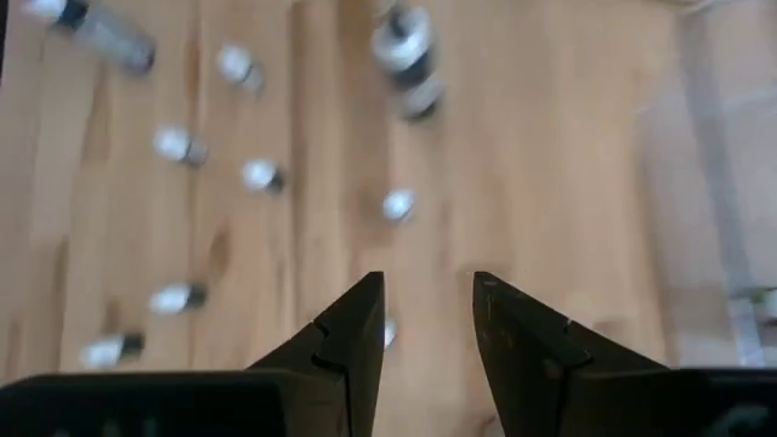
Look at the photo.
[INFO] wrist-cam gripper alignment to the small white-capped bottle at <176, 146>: 19 centimetres left, then 0 centimetres up
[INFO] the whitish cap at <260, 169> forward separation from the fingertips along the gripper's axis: 20 centimetres
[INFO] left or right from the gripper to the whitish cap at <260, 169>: left
